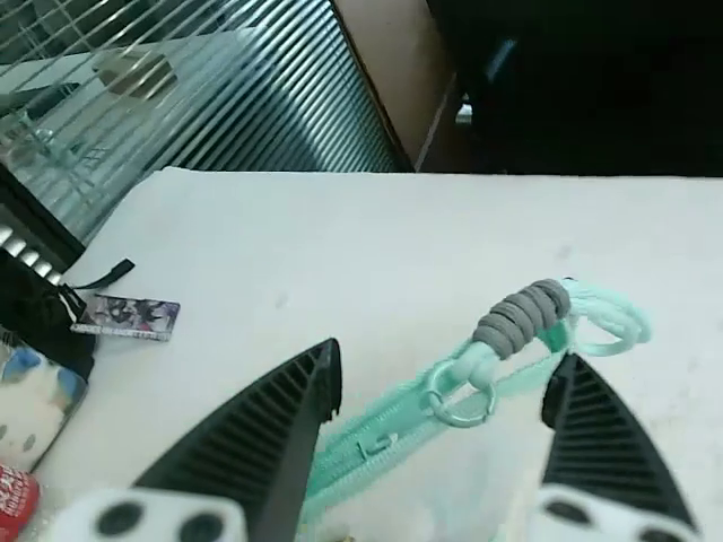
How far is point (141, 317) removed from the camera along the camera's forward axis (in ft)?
1.80

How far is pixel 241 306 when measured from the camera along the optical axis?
1.750 feet

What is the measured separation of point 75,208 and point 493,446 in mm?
672

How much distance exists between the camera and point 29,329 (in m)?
0.51

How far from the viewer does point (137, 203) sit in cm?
72.9

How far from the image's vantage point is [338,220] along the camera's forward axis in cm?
57.2

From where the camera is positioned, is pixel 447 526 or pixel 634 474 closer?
pixel 634 474

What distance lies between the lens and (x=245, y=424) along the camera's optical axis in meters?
0.10

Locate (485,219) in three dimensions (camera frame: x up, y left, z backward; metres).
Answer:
(0.051, -0.112, -0.505)

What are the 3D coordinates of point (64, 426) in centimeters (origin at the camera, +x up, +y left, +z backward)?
(-15.2, 30.0, -49.9)

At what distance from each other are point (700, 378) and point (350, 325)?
27.6cm

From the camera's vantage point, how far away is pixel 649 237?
439mm

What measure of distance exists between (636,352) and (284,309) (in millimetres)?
314

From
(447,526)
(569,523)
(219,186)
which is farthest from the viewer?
(219,186)

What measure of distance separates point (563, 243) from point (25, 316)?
0.52 metres

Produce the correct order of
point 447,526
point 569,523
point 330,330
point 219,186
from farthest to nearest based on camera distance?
point 219,186 > point 330,330 > point 447,526 > point 569,523

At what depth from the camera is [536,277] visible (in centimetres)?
44.6

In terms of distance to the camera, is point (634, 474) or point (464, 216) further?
point (464, 216)

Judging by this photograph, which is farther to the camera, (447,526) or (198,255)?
(198,255)

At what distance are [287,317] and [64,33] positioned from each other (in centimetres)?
61.2

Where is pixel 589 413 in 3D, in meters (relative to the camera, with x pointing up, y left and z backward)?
(-0.030, -0.045, -0.107)

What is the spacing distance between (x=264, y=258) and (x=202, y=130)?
51.3 centimetres

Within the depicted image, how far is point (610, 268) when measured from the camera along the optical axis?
43.0 centimetres
